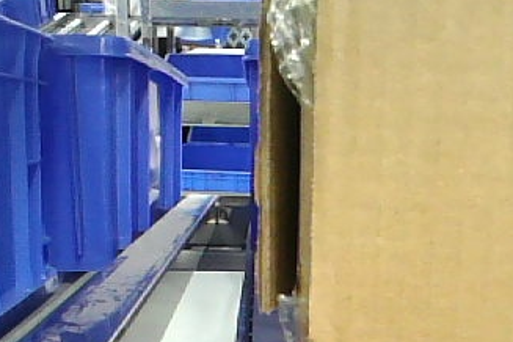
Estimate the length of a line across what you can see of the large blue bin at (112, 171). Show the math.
Physical size: about 16.2 cm
Edges: (112, 36), (112, 258)
Apparent size = 258 - 36 = 222 px
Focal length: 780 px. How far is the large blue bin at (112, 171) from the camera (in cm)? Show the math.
Depth = focal length * physical size / apparent size = 780 * 16.2 / 222 = 56.9 cm
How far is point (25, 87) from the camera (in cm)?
48.6
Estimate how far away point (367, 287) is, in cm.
25.7
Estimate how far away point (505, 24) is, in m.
0.24
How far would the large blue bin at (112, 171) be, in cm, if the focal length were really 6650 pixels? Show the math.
Depth = focal length * physical size / apparent size = 6650 * 16.2 / 222 = 485.3 cm
